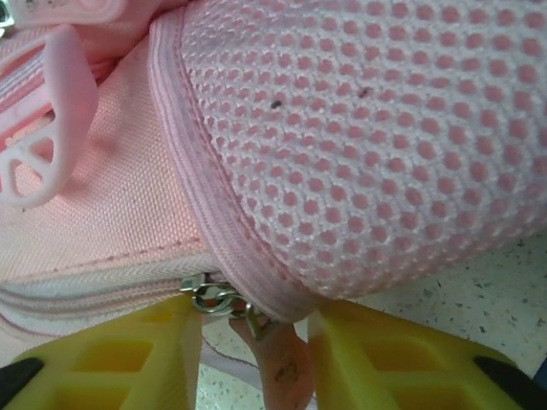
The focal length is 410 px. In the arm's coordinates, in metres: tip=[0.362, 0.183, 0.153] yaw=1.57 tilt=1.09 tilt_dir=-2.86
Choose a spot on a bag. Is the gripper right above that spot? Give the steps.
Bag: at (342, 116)
Spot straight below the gripper: (273, 322)
Error right in the image ≈ 0.032 m
Error up in the image ≈ 0.027 m
Image right, in the arm's axes = (cos(yaw), sin(yaw)) = (cos(1.57), sin(1.57)) = (0.001, 1.000)
Image up, in the arm's axes = (-sin(yaw), cos(yaw)) = (-1.000, 0.001)
Move = error right × image right + error up × image up = 0.032 × (0.001, 1.000) + 0.027 × (-1.000, 0.001) = (-0.027, 0.032) m
New position = tip + move = (0.362, 0.183) + (-0.027, 0.032) = (0.335, 0.215) m
Distance to move = √((-0.027)² + 0.032²) = 0.042 m
Lined up (within 0.02 m)? 0.042 ≥ 0.02, so no
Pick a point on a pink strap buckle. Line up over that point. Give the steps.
Pink strap buckle: at (48, 149)
Spot straight below the gripper: (273, 322)
Error right in the image ≈ -0.029 m
Error up in the image ≈ 0.031 m
Image right, in the arm's axes = (cos(yaw), sin(yaw)) = (cos(1.57), sin(1.57)) = (0.001, 1.000)
Image up, in the arm's axes = (-sin(yaw), cos(yaw)) = (-1.000, 0.001)
Move = error right × image right + error up × image up = -0.029 × (0.001, 1.000) + 0.031 × (-1.000, 0.001) = (-0.031, -0.029) m
New position = tip + move = (0.362, 0.183) + (-0.031, -0.029) = (0.331, 0.154) m
Distance to move = √((-0.031)² + (-0.029)²) = 0.042 m
Lined up to begin with (within 0.02 m)? 0.042 ≥ 0.02, so no
